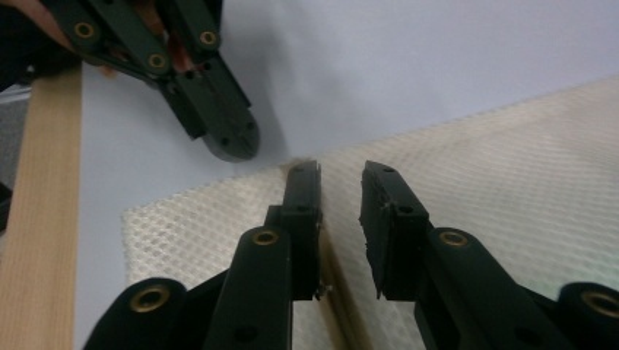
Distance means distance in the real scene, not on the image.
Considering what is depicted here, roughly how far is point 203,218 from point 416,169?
0.327ft

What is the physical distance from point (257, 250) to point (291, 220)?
11 mm

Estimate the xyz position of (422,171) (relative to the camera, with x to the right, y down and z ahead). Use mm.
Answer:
(54, -2, 150)

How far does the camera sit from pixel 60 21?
3.99 inches

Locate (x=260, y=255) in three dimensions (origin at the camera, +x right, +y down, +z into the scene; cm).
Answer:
(-0.9, 1.6, 6.2)

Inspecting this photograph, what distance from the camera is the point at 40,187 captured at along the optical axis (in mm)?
179

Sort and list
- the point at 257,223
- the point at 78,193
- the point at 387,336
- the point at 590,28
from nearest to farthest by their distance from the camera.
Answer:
the point at 387,336 → the point at 257,223 → the point at 78,193 → the point at 590,28

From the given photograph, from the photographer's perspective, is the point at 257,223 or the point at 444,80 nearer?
the point at 257,223

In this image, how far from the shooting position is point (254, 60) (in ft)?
0.642

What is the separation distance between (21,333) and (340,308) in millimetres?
147

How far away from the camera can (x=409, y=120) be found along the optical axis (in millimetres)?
170

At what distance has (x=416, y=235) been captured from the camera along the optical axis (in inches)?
2.72

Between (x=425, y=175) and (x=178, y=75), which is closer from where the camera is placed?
(x=178, y=75)

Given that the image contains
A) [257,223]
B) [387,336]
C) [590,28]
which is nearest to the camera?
[387,336]

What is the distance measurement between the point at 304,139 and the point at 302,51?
6.6 cm

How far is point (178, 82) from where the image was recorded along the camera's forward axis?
0.110 metres

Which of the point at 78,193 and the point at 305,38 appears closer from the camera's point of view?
the point at 78,193

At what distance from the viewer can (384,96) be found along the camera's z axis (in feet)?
0.585

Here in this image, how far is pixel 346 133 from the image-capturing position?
0.168 metres

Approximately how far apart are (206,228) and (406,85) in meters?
0.133

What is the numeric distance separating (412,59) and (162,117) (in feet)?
0.493

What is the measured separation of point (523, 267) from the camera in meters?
0.122

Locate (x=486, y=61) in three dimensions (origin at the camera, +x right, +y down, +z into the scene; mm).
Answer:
(106, -67, 189)
